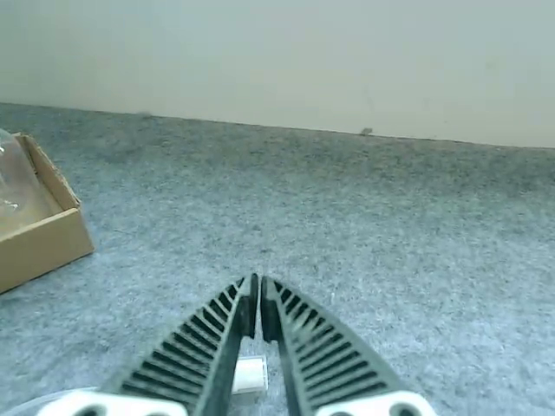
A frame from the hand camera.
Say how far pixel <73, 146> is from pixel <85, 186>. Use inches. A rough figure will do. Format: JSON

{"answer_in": 3}

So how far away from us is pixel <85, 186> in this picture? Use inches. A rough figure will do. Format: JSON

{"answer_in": 14}

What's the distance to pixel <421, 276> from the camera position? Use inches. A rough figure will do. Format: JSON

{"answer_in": 11}

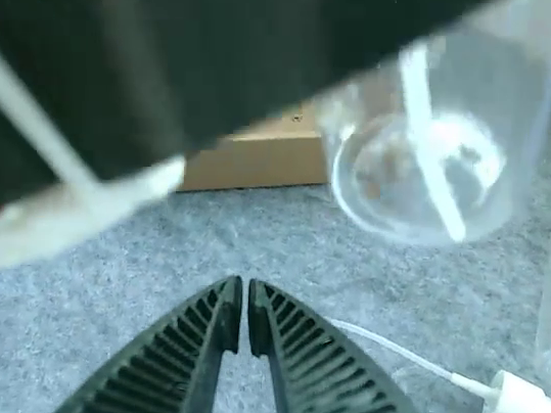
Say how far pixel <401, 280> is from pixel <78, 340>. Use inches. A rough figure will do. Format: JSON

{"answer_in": 6}

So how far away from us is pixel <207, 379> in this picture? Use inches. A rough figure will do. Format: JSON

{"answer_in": 4}

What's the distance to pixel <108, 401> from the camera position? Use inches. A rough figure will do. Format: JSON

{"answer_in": 3}

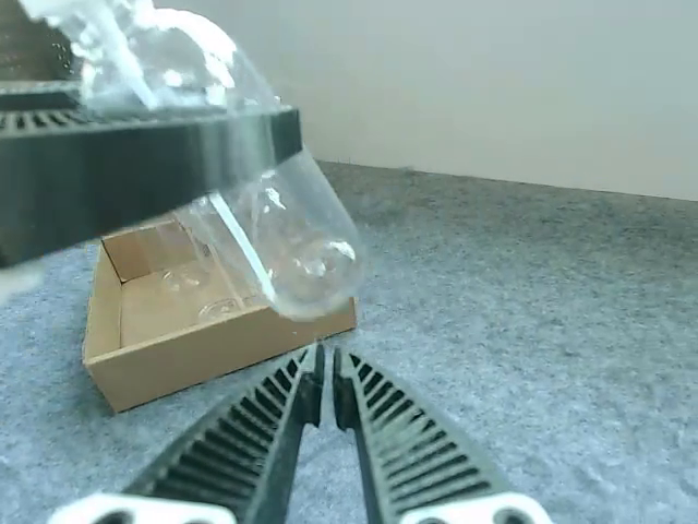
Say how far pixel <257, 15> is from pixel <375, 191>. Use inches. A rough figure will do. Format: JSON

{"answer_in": 8}

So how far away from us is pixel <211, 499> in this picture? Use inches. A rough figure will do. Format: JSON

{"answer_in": 3}

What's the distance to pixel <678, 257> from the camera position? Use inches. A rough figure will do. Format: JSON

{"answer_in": 13}

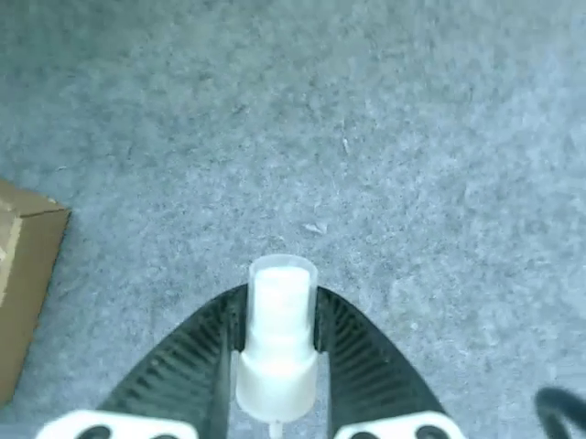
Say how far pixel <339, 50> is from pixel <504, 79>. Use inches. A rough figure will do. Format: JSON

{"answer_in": 3}

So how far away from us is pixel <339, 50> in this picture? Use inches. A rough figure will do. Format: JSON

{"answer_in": 9}

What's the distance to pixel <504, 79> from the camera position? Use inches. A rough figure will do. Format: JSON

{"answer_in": 8}

